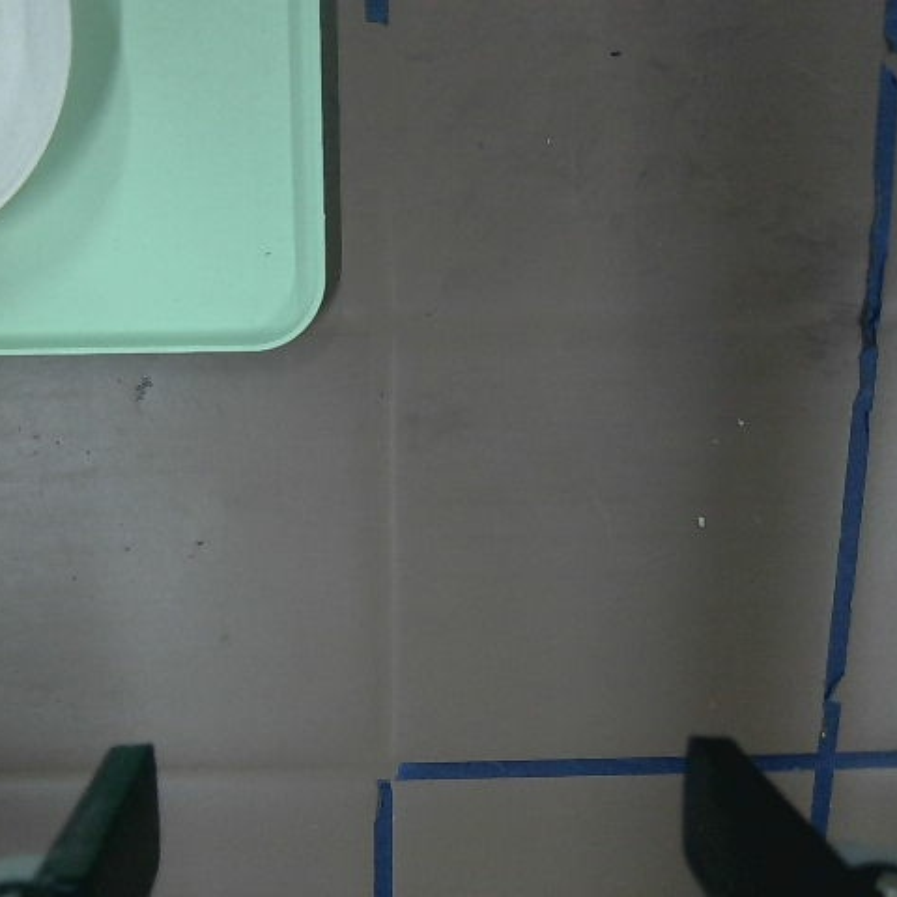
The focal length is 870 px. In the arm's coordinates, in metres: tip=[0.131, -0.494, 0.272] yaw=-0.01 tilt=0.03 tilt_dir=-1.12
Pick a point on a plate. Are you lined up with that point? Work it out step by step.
Plate: at (4, 47)
Going straight down, the gripper lands at: (372, 495)
Gap right in the image: about -0.161 m
Gap up in the image: about 0.210 m
Image right, in the arm's axes = (cos(yaw), sin(yaw)) = (cos(-0.01), sin(-0.01)) = (1.000, -0.010)
Image up, in the arm's axes = (-sin(yaw), cos(yaw)) = (0.010, 1.000)
Move = gap right * image right + gap up * image up = -0.161 * (1.000, -0.010) + 0.210 * (0.010, 1.000) = (-0.159, 0.212) m
Target = tip + move = (0.131, -0.494) + (-0.159, 0.212) = (-0.028, -0.282) m
Length of the move = sqrt((-0.159)^2 + 0.212^2) = 0.265 m
Lined up (within 0.02 m)? 0.265 >= 0.02, so no
